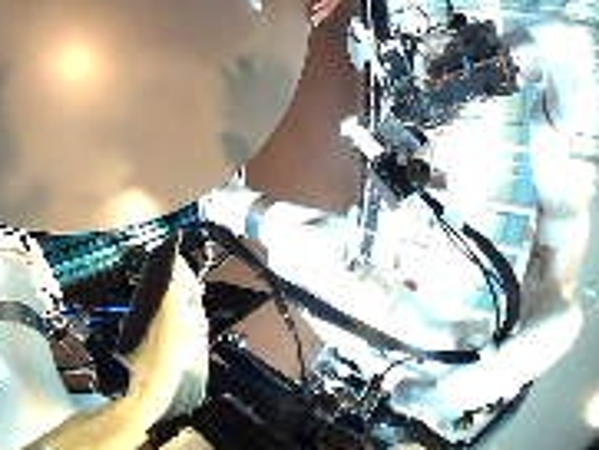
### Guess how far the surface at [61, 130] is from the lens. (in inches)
8.0 inches

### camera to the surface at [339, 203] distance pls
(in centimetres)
312.7 centimetres

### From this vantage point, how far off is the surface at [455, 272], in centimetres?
311.6 centimetres

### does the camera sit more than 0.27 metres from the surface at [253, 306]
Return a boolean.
True

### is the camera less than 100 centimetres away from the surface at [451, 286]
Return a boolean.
False

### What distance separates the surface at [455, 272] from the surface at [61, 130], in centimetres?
378.9 centimetres

